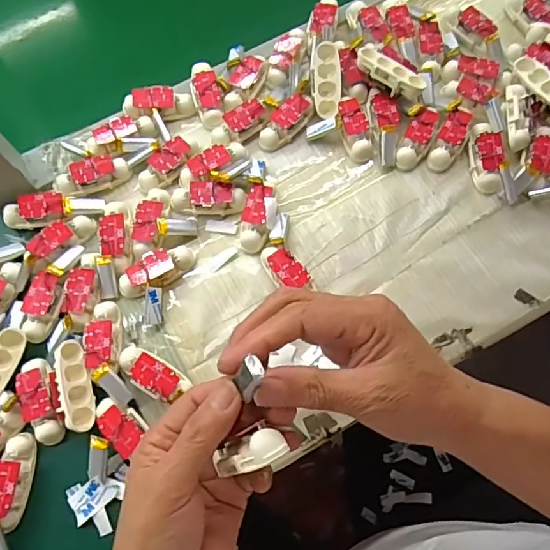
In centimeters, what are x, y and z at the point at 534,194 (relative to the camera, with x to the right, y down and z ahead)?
(21.6, -6.7, 41.5)

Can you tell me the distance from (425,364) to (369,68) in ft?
0.932

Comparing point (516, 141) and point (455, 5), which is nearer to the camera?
point (516, 141)

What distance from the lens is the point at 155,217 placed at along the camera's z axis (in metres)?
0.406

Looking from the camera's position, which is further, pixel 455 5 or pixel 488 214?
pixel 455 5

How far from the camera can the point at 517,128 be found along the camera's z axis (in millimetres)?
425

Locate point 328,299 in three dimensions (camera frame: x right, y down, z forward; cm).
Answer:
(2.9, 1.3, 27.1)

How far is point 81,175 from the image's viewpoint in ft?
1.374

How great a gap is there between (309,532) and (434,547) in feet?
0.737

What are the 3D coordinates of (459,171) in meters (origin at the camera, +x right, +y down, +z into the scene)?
(0.161, -0.090, 0.434)

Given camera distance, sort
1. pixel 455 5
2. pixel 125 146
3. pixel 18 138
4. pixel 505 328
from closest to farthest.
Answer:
pixel 505 328
pixel 125 146
pixel 455 5
pixel 18 138

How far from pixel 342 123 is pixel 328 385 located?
10.55 inches

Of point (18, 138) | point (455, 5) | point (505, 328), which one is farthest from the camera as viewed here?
point (18, 138)

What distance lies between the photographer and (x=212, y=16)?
0.848 meters

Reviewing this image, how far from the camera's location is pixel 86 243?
422 mm

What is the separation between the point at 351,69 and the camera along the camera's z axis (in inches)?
17.61

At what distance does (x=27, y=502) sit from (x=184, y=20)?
0.766m

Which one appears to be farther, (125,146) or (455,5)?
(455,5)

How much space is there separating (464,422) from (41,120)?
0.793m

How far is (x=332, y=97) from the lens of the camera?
0.447m

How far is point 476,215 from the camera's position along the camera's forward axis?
0.417m

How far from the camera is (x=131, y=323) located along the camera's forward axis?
1.315 ft

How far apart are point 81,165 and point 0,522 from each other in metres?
0.276
